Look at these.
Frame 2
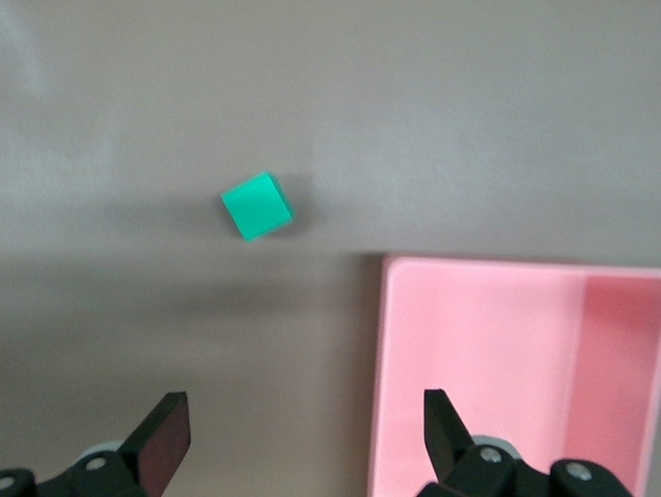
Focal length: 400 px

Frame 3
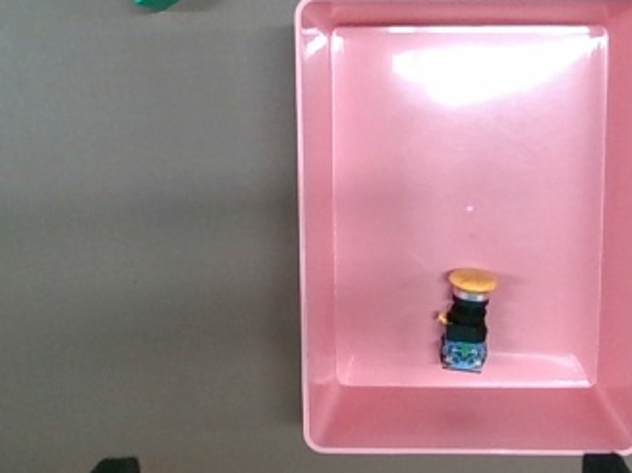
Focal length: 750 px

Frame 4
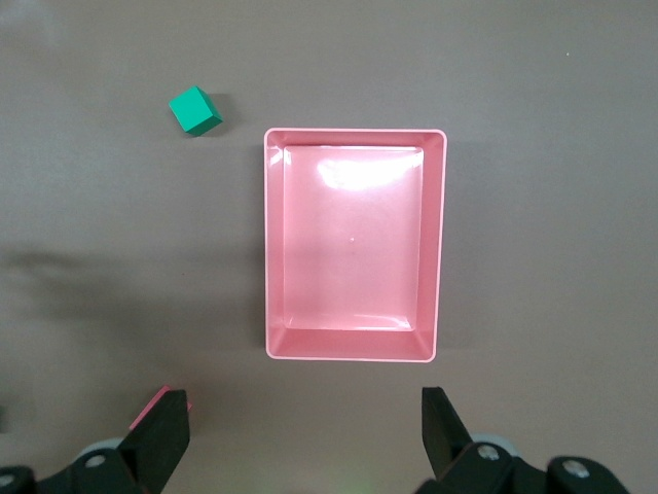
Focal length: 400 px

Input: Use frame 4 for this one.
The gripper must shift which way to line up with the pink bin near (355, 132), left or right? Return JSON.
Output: {"estimate": "right"}
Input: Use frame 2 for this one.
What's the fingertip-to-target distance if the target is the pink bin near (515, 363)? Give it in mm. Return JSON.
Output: {"estimate_mm": 350}
